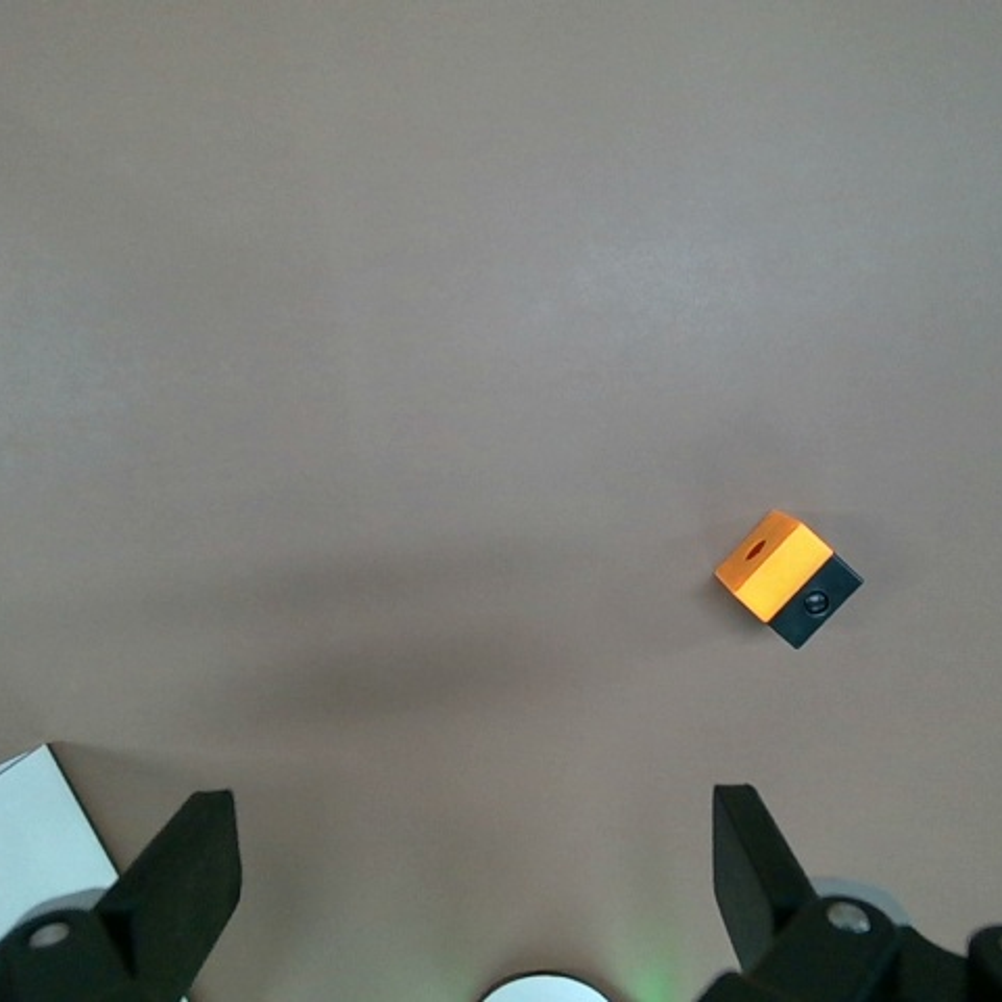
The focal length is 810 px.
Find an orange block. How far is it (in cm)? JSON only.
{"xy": [781, 554], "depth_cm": 58.3}
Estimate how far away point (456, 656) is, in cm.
67.6
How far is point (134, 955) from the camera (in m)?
0.113
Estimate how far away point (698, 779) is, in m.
0.687
